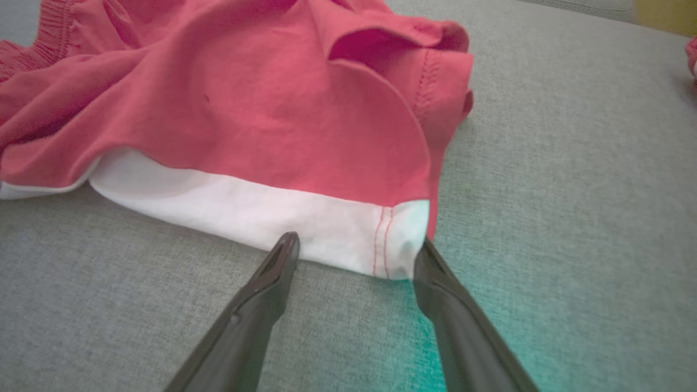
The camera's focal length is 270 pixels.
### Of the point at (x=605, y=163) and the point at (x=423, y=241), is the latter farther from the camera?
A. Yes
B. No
B

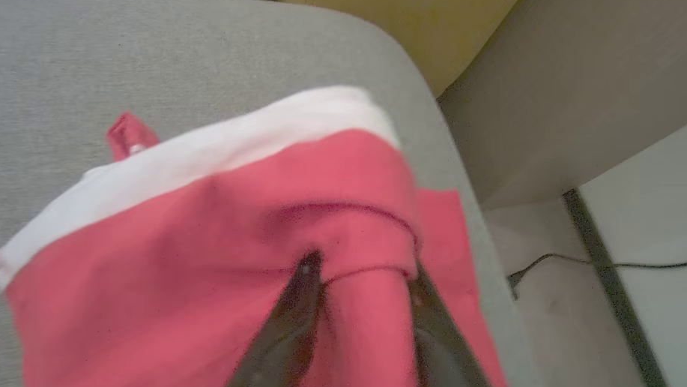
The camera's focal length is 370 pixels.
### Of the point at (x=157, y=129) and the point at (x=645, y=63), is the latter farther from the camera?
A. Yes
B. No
A

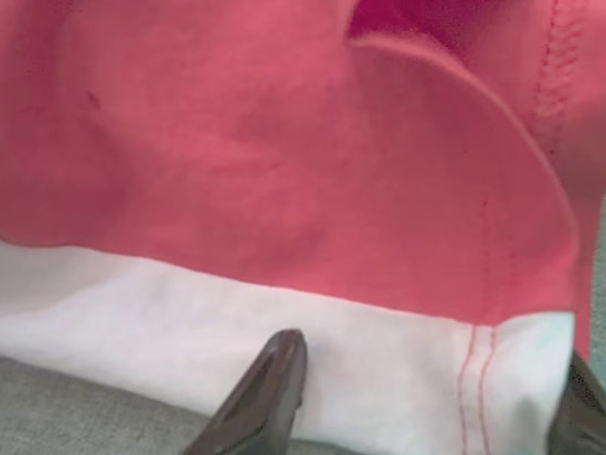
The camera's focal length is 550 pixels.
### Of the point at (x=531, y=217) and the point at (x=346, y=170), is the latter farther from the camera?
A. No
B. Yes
B

